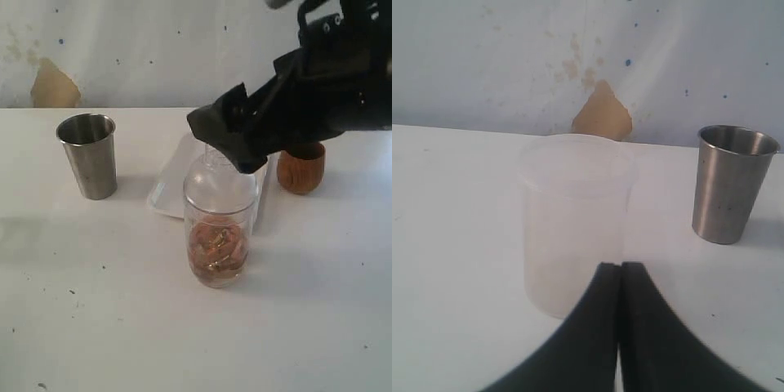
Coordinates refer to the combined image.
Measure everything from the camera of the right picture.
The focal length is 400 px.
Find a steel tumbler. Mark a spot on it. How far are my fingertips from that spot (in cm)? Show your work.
Where the fingertips would meet: pixel (619, 285), depth ≈ 12.0 cm
Steel tumbler: pixel (731, 184), depth ≈ 42.5 cm
Forward = object depth - fingertip depth = 42.5 - 12.0 = 30.5 cm
Right of the fingertips ≈ 12.3 cm
Down from the fingertips ≈ -2.6 cm
Total distance = sqrt(forward^2 + right^2 + down^2) = sqrt(30.5^2 + 12.3^2 + (-2.6)^2) = 33.0 cm
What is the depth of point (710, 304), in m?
0.381
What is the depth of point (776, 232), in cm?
50.7
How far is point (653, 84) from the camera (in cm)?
75.9
